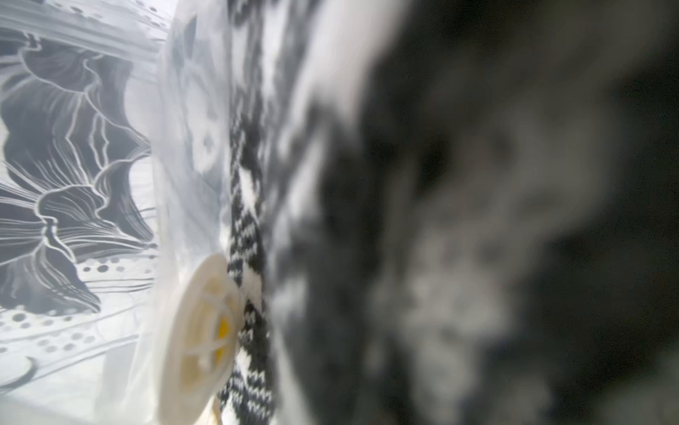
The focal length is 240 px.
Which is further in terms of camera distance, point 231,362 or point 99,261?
point 99,261

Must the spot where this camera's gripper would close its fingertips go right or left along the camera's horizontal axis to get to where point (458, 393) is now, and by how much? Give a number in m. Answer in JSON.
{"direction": "right", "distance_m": 0.020}

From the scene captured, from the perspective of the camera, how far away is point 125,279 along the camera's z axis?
1.697 ft

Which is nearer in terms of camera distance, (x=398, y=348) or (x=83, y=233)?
(x=398, y=348)

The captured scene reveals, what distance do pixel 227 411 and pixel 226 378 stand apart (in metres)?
0.014

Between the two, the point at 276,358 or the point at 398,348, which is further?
the point at 276,358

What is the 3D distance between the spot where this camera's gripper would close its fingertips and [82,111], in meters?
0.644

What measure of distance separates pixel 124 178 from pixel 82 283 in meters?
0.211

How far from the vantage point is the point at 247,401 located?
0.072 m

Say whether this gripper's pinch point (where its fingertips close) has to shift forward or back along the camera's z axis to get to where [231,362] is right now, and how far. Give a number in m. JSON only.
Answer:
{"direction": "back", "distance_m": 0.020}

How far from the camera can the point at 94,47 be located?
449 millimetres

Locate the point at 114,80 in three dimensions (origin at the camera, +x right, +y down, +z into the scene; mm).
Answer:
(-444, -247, 473)

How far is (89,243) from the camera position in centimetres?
47.6

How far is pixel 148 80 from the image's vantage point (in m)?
0.504

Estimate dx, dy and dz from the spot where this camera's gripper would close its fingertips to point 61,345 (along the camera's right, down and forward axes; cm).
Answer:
(-54.5, 19.3, 37.2)

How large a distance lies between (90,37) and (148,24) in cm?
11.7

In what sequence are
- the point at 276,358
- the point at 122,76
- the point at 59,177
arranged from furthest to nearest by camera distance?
1. the point at 122,76
2. the point at 59,177
3. the point at 276,358

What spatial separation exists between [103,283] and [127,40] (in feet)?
1.509

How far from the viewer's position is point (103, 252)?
1.608 feet

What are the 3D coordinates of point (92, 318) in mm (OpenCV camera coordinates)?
(-506, 203, 491)

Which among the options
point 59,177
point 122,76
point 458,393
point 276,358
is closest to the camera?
point 458,393

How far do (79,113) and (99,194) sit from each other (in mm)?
144

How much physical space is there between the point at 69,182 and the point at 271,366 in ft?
2.057

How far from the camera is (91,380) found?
0.501m

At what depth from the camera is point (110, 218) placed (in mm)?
491

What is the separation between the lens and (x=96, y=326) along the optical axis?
1.629ft

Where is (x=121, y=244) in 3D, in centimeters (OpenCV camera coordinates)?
(-46.1, 6.2, 50.6)
